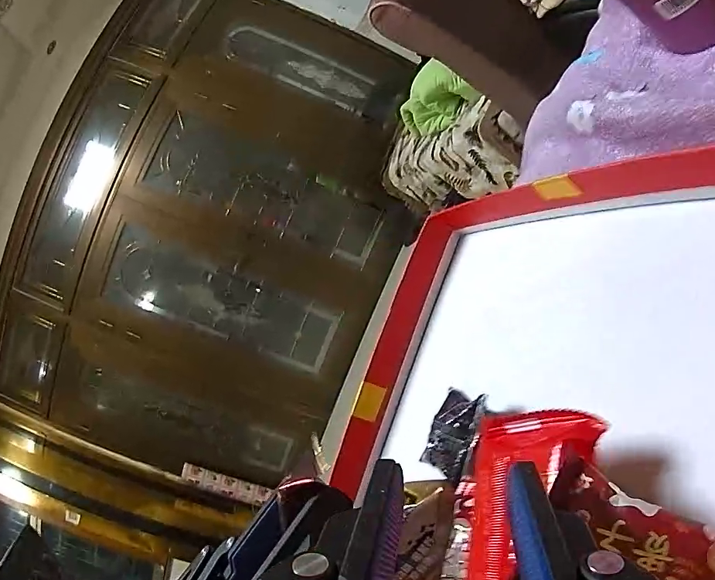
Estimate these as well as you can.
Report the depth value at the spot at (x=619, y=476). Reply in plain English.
Close to 139 mm.
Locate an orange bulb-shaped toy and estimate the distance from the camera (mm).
This image doesn't seem to have an orange bulb-shaped toy in it.
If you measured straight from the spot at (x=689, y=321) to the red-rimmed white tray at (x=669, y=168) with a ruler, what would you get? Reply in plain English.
I'd say 61 mm.
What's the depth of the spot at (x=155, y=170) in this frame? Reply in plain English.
Around 2805 mm.
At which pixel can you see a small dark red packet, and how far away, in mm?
(x=645, y=531), 91 mm
